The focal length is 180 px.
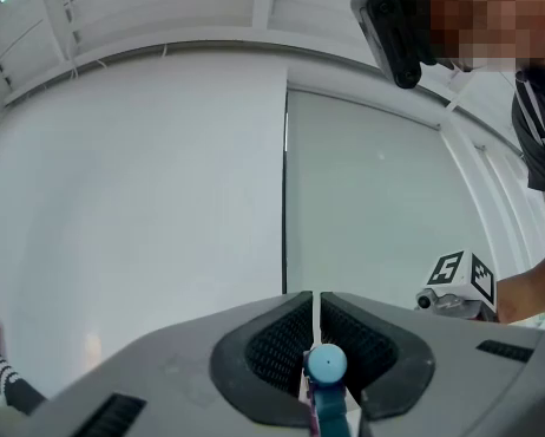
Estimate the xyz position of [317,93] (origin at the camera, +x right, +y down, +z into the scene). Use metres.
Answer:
(0.302, -0.925, 1.110)

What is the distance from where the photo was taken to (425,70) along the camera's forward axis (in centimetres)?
91.4

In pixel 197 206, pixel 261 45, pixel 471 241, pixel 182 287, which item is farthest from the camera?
pixel 261 45

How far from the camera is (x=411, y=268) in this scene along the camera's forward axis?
669 millimetres

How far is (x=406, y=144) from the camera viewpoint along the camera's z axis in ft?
3.259

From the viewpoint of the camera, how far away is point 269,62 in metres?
0.976

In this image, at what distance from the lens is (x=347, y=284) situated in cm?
65.0

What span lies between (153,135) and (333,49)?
4.122 ft

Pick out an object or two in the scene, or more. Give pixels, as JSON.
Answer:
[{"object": "teal nozzle", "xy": [326, 363]}]

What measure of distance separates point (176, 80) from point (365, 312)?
4.277 feet

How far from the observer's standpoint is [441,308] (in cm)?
15.8

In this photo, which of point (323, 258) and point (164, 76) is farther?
point (164, 76)

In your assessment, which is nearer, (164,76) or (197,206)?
(197,206)

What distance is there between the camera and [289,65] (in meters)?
1.007

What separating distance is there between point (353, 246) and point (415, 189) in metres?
0.604

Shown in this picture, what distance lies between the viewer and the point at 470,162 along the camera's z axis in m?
0.866

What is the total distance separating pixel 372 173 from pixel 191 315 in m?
1.013

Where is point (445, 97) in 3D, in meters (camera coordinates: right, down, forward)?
(1.557, -1.143, 0.949)
